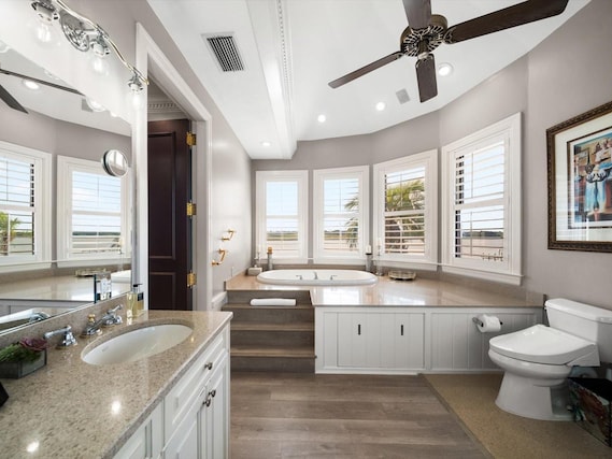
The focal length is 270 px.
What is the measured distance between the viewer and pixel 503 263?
2.81 m

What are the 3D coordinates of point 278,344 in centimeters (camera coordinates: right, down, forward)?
(-29, 116, 269)

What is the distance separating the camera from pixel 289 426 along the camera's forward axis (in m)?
1.85

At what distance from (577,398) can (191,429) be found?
2448 millimetres

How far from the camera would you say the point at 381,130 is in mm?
4196

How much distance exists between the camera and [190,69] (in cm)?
209

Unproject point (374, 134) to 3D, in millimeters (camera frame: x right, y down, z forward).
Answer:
(1068, -1487, 4282)

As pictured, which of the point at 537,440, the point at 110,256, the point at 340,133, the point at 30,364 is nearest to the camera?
the point at 30,364

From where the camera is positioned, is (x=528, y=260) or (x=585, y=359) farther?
(x=528, y=260)

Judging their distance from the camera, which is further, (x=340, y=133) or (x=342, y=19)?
(x=340, y=133)

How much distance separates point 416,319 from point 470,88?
263 centimetres

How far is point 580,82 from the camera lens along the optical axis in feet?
7.15

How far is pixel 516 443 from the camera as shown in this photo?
1.73 meters

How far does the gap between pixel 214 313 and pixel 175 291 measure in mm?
1199

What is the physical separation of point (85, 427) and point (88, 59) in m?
1.43

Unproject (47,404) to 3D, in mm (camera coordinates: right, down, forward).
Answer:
(-649, 440, 640)

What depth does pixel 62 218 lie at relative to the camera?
1.01m

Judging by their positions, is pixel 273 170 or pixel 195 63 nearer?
pixel 195 63

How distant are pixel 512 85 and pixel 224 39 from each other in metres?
2.75

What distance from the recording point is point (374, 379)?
244 cm

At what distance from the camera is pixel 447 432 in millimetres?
1839

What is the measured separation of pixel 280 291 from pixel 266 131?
197 cm

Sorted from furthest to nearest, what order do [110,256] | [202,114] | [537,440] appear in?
[202,114], [537,440], [110,256]
